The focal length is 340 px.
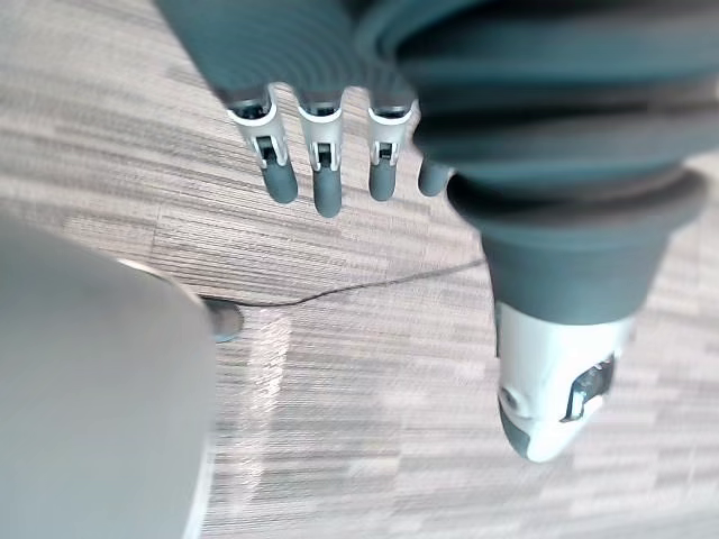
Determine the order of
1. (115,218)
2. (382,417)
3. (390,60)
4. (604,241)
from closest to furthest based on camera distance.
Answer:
(390,60)
(604,241)
(115,218)
(382,417)

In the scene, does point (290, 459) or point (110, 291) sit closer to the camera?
point (110, 291)

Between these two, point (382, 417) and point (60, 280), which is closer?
point (60, 280)

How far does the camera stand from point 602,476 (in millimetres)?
837

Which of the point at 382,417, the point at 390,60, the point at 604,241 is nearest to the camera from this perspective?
the point at 390,60

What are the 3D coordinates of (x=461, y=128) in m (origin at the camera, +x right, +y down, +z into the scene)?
(0.021, -0.033, 0.077)

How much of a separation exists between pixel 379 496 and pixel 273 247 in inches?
19.86

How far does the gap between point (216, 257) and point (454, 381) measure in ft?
1.703

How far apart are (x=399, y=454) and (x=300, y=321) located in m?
0.326

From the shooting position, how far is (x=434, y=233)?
709 millimetres

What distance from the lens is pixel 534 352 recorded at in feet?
0.429

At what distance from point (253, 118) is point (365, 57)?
0.067 meters

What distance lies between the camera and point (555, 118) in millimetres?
73

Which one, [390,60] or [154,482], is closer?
[390,60]

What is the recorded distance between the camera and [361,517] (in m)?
0.627

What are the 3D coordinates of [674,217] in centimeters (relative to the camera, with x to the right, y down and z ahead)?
(7.8, -1.5, 8.7)

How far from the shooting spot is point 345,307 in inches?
25.15

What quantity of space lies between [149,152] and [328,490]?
2.094 ft

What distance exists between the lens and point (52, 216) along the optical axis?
1.580ft

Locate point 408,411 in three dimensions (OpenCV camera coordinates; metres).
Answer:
(0.079, 0.266, 0.674)

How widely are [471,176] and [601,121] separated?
0.101ft

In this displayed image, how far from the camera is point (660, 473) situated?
910mm

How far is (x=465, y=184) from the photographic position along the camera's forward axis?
10.1 centimetres
